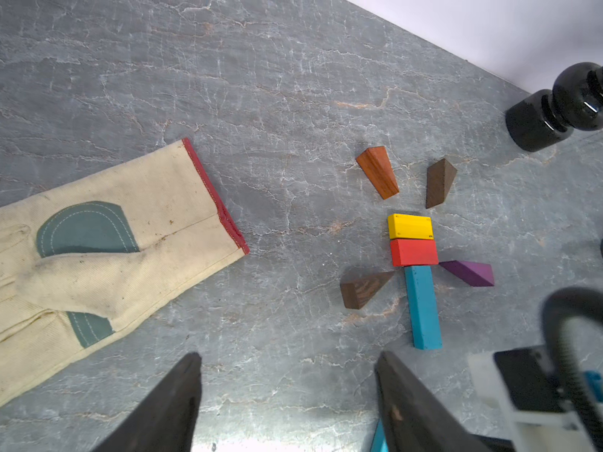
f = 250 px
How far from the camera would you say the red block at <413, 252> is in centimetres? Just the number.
32.9
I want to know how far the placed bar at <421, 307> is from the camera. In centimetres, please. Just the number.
31.4
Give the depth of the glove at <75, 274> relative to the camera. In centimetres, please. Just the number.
18.9
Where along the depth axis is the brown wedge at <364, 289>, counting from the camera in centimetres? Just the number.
27.5
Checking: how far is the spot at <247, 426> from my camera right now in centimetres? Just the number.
23.3
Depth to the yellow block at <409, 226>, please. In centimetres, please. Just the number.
33.7
